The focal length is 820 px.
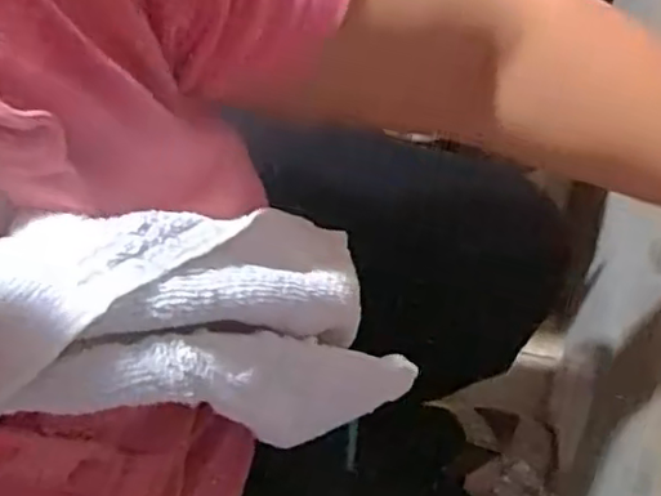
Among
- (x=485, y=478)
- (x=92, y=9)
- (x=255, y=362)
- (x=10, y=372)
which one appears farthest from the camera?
(x=485, y=478)

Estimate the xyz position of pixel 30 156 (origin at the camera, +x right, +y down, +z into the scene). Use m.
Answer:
(-0.072, -0.022, 0.202)

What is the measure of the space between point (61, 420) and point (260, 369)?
6.1cm

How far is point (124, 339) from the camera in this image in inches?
8.42

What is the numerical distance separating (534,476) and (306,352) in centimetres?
64.7

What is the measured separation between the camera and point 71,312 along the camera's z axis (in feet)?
0.651

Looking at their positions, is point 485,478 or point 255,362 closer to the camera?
point 255,362

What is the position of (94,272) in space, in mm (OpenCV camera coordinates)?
(-58, 6, 205)

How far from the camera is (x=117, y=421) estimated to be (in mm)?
261

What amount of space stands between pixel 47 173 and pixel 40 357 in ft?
0.151

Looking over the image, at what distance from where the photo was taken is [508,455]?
2.891 ft

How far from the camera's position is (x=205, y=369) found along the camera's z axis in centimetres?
22.9

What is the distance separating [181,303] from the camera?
22.1cm

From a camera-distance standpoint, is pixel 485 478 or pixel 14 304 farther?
pixel 485 478

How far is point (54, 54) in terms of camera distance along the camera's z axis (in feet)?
0.710

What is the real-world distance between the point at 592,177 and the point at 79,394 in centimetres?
28.2

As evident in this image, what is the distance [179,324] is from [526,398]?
2.637 feet

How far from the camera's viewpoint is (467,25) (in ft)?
1.082

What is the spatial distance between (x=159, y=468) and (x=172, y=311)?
103mm

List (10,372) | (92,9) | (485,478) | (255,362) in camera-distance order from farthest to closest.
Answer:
(485,478)
(255,362)
(92,9)
(10,372)

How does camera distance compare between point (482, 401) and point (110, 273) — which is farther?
point (482, 401)

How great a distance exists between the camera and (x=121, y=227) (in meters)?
0.214

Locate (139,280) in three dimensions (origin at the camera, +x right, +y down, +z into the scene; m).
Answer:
(-0.049, 0.009, 0.212)
